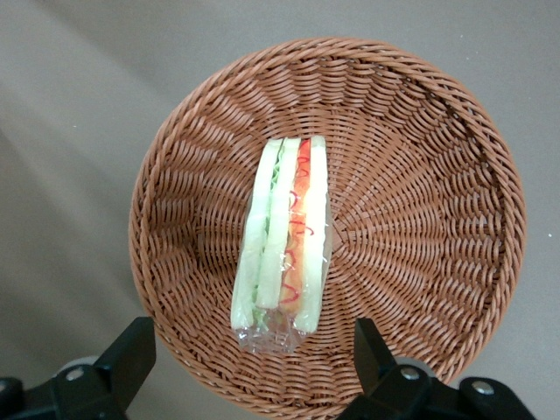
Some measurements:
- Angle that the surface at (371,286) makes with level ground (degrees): 3
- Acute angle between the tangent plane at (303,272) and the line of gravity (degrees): 49
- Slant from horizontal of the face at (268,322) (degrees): 9
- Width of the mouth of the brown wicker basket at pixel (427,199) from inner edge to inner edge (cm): 27
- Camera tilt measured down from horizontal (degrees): 83
